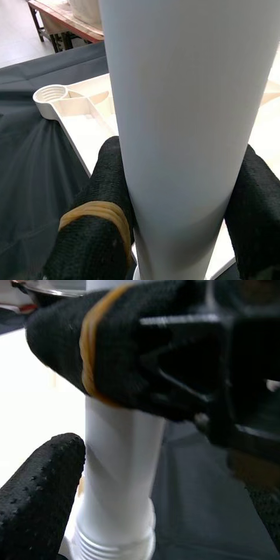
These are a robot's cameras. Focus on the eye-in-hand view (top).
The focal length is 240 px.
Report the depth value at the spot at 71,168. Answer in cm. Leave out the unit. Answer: 28.0
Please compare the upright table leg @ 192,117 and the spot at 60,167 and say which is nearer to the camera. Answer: upright table leg @ 192,117
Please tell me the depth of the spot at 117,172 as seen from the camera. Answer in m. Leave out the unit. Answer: 0.069
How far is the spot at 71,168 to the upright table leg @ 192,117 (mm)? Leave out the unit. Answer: 249
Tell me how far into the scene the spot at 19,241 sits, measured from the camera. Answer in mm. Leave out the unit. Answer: 225
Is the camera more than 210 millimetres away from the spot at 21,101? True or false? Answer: true
